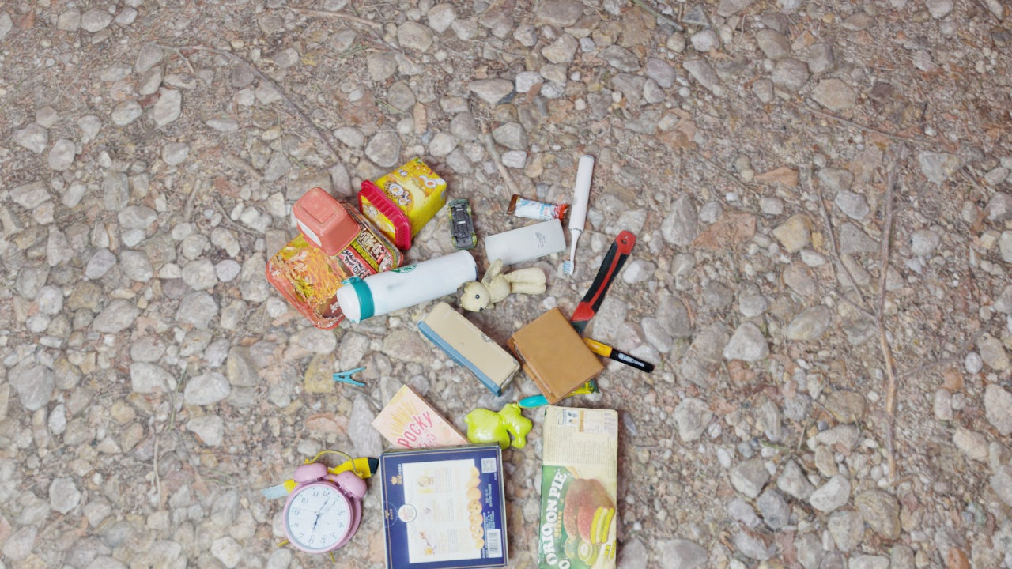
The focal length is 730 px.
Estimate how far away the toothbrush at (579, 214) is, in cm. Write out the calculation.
Edge pixels: (588, 154), (568, 275)
Actual size parallel to the image plane: about 21.2 cm
Size in the image = sqrt((588 - 568)^2 + (275 - 154)^2) = 123 px
Depth = focal length * actual size / size in the image = 730 * 21.2 / 123 = 125.8 cm
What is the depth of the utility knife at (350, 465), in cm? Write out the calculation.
Edge pixels: (261, 490), (378, 464)
Actual size parallel to the image plane: about 18.8 cm
Size in the image = sqrt((378 - 261)^2 + (490 - 464)^2) = 120 px
Depth = focal length * actual size / size in the image = 730 * 18.8 / 120 = 114.4 cm
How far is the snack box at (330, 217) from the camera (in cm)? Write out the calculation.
Edge pixels: (302, 196), (347, 245)
Actual size parallel to the image plane: about 10.6 cm
Size in the image = sqrt((347 - 302)^2 + (245 - 196)^2) = 67 px
Depth = focal length * actual size / size in the image = 730 * 10.6 / 67 = 115.5 cm
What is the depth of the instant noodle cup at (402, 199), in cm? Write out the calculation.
Edge pixels: (428, 167), (376, 226)
Actual size parallel to the image plane: about 13.5 cm
Size in the image = sqrt((428 - 376)^2 + (226 - 167)^2) = 79 px
Depth = focal length * actual size / size in the image = 730 * 13.5 / 79 = 124.7 cm
